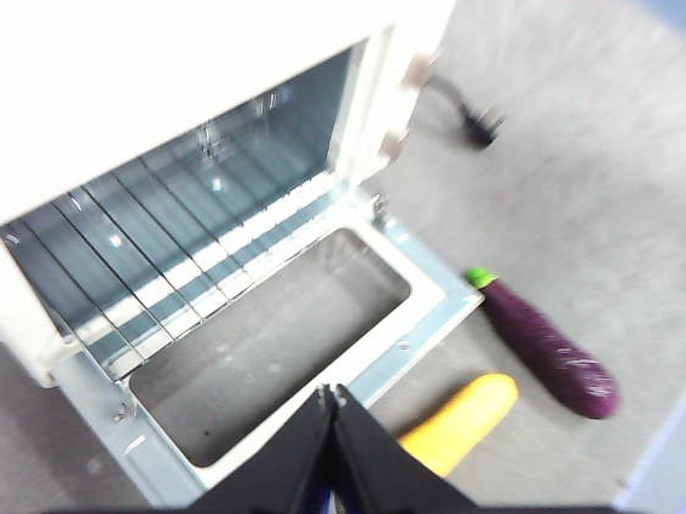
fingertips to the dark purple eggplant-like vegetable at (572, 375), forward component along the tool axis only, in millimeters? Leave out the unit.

290

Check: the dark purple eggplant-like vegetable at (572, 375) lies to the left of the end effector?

no

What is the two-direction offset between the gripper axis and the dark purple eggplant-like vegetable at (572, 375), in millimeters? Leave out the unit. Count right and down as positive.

[195, 150]

